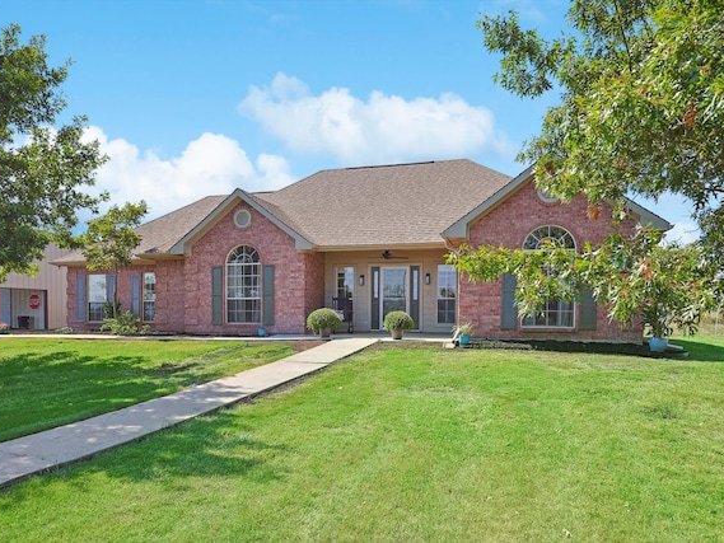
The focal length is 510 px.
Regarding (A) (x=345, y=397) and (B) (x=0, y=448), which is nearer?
(B) (x=0, y=448)

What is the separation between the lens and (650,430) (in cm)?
630

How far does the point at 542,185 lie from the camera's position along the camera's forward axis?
500 cm

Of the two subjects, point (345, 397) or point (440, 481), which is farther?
point (345, 397)

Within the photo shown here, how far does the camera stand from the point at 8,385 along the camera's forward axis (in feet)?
32.8

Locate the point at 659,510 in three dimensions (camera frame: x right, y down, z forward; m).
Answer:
(2.50, 2.01, 4.36)

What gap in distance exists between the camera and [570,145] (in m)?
3.88

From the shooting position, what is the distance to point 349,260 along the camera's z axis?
1813 cm

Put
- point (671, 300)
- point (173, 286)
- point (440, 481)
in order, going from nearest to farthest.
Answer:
1. point (671, 300)
2. point (440, 481)
3. point (173, 286)

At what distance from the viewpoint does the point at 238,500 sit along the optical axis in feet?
14.2

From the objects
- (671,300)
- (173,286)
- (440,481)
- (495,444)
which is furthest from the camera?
(173,286)

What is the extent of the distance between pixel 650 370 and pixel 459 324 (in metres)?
5.39

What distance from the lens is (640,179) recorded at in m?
4.25

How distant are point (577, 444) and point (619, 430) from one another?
0.86 meters

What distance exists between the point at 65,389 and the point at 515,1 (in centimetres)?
980

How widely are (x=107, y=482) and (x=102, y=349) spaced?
1161 centimetres

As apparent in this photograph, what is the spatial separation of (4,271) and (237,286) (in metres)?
6.79

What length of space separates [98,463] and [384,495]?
3011mm

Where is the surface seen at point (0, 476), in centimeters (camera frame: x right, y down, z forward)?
(-347, 196, 479)

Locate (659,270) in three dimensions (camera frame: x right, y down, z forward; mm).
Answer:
(1888, -8, 3295)

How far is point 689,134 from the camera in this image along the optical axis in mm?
3511

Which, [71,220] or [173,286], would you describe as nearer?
[71,220]

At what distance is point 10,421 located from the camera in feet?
22.7
